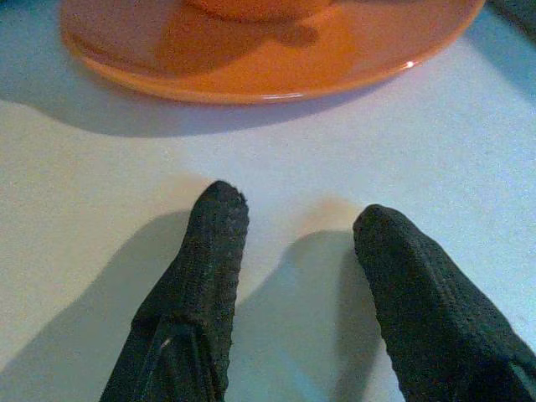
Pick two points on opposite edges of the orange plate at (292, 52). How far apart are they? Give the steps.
Real size ≈ 15.6 cm
Endpoints: (71, 52), (436, 52)
Size in pixels = 436 − 71 = 365 px
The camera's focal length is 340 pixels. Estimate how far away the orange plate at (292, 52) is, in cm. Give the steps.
Depth = focal length × real size / size in pixels = 340 × 15.6 / 365 = 14.5 cm
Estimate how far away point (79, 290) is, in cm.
10.1
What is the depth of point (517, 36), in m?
0.18
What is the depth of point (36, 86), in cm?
15.2
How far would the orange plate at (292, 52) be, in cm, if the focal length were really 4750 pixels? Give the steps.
Depth = focal length × real size / size in pixels = 4750 × 15.6 / 365 = 203.0 cm
